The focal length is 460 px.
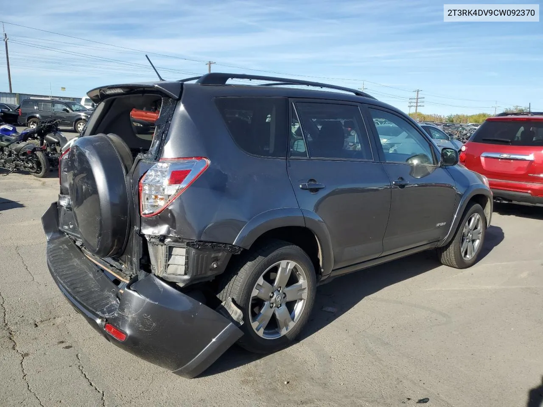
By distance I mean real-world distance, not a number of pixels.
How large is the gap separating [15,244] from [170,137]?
3.69 meters

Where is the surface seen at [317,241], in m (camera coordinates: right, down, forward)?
(0.35, 0.29, 3.40)

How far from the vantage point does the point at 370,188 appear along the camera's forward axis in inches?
147

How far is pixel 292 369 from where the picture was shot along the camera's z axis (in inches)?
122

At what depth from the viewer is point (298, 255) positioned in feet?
10.6

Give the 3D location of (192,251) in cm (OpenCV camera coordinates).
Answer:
(-47, 29, 272)

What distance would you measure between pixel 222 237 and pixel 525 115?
7.12 meters

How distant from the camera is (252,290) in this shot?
2.99 meters

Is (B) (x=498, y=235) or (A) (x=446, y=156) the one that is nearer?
(A) (x=446, y=156)

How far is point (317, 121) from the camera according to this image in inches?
141

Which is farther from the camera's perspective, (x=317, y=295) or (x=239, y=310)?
(x=317, y=295)

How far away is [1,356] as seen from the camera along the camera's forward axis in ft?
10.2

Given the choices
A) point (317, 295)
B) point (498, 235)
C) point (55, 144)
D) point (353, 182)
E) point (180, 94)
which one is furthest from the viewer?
point (55, 144)

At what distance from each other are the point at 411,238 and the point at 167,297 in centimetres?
257

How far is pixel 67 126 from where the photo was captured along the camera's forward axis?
2448 centimetres

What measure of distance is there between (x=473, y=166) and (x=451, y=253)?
12.0 ft

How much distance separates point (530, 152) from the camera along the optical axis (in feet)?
24.1

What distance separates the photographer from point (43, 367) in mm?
2998

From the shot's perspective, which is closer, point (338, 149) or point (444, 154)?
point (338, 149)

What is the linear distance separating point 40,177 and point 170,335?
8.81 meters

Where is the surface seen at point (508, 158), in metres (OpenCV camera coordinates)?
(3.95, -0.75, 7.58)

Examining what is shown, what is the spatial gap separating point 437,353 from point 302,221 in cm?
143

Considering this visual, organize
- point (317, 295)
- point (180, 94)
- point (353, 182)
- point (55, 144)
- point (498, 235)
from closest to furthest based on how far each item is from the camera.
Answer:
point (180, 94)
point (353, 182)
point (317, 295)
point (498, 235)
point (55, 144)
